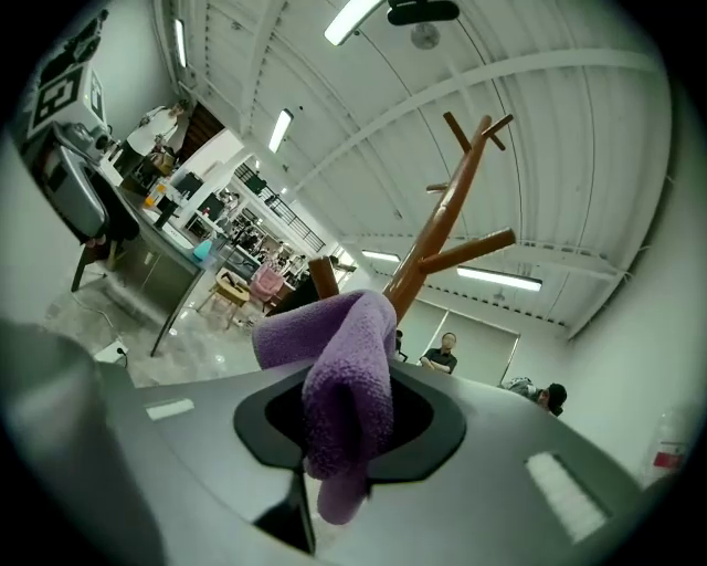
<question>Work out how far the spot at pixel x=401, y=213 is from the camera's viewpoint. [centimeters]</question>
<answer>257.7</answer>
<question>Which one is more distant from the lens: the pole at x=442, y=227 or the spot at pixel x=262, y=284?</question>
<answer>spot at pixel x=262, y=284</answer>
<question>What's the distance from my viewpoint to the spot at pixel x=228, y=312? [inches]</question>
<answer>81.1</answer>
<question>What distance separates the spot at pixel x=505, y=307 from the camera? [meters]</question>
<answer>2.684</answer>
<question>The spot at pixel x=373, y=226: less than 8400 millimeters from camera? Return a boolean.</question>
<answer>true</answer>
